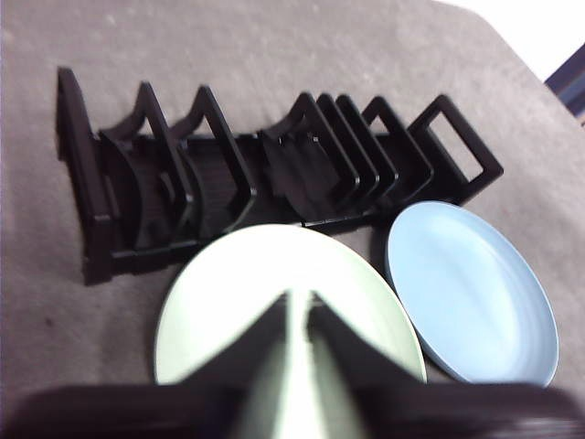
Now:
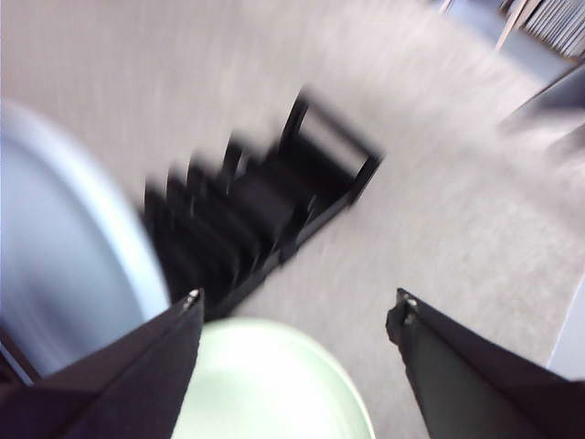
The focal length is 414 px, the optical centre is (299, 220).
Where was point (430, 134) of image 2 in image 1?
[535, 194]
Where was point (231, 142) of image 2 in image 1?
[376, 99]
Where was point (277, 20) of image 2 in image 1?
[423, 52]
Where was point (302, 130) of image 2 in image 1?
[429, 127]
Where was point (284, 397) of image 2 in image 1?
hidden
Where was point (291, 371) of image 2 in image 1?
[360, 310]
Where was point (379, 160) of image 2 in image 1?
[500, 172]
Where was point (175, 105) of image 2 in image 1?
[322, 72]
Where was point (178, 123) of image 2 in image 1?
[321, 85]
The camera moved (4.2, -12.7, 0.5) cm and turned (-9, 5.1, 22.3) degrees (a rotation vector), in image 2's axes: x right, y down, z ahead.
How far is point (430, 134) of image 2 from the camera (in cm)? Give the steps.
In image 1: (535, 194)
Lens distortion: small
With the camera's turn undone = (535, 194) rotated by (9, -5.1, -22.3) degrees = (458, 50)
Shift in y = 50 - 134 = -84 px
Pixels from centre = 50 - 220 = -170 px
Depth = (focal length * move down - pixels from centre * move ahead) / shift = (414 * (-12.7) - (-170) * 0.5) / (-84) = (-5257.8 - (-85)) / (-84) = -5172.8 / (-84) = 61.6 cm
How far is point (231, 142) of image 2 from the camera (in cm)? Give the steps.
In image 1: (376, 99)
Lens distortion: small
With the camera's turn undone = (376, 99) rotated by (9, -5.1, -22.3) degrees = (276, 12)
Shift in y = 12 - 142 = -130 px
Pixels from centre = 12 - 220 = -208 px
Depth = (focal length * move down - pixels from centre * move ahead) / shift = (414 * (-12.7) - (-208) * 0.5) / (-130) = (-5257.8 - (-104)) / (-130) = -5153.8 / (-130) = 39.6 cm
